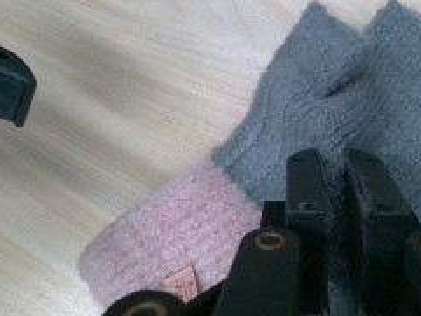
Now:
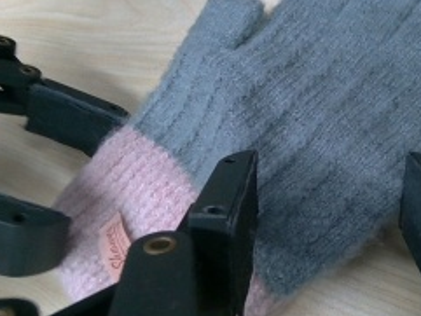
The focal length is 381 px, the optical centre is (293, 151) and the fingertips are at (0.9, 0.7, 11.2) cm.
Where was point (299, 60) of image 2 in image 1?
[372, 132]
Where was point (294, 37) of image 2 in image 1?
[368, 101]
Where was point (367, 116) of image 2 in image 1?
out of view
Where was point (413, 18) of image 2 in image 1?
out of view
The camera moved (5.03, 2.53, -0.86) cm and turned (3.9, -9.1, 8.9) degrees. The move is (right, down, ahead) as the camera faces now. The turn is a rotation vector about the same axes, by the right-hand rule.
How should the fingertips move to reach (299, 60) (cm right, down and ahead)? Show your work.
Match in image 1: (372, 132)
Lens distortion: small
Corrected for the turn = (372, 132) rotated by (-3.9, 9.1, -8.9) degrees = (435, 140)
Disparity in x = 435 − 299 = 136 px
Pixels from centre = 435 − 293 = 142 px
Depth = (focal length × move right − pixels from centre × move ahead) ÷ disparity = (381 × 5.03 − 142 × (-0.86)) ÷ 136 = (1916.43 − (-122.12)) ÷ 136 = 2038.55 ÷ 136 = 15.0 cm
Right of the camera = (x − centre x) × depth ÷ focal length = (299 − 293) × 15.0 ÷ 381 = 0.2 cm
Down from the camera = (y − centre y) × depth ÷ focal length = (60 − 151) × 15.0 ÷ 381 = -3.6 cm
From the fingertips = (right, down, depth) − fingertips = (0.2, -3.6, 15.0) − (0.9, 0.7, 11.2) = (-0.7, -4.3, 3.8) cm
Would closing now pinch that exact spot? no
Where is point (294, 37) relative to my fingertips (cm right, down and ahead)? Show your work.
Match in image 1: (368, 101)
Lens distortion: small
Corrected for the turn = (368, 101) rotated by (-3.9, 9.1, -8.9) degrees = (425, 109)
Disparity in x = 425 − 294 = 131 px
Pixels from centre = 425 − 293 = 132 px
Depth = (focal length × move right − pixels from centre × move ahead) ÷ disparity = (381 × 5.03 − 132 × (-0.86)) ÷ 131 = (1916.43 − (-113.52)) ÷ 131 = 2029.95 ÷ 131 = 15.5 cm
Right of the camera = (x − centre x) × depth ÷ focal length = (294 − 293) × 15.5 ÷ 381 = 0.0 cm
Down from the camera = (y − centre y) × depth ÷ focal length = (37 − 151) × 15.5 ÷ 381 = -4.6 cm
From the fingertips = (right, down, depth) − fingertips = (0.0, -4.6, 15.5) − (0.9, 0.7, 11.2) = (-0.9, -5.3, 4.3) cm
Would closing now pinch that exact spot? no
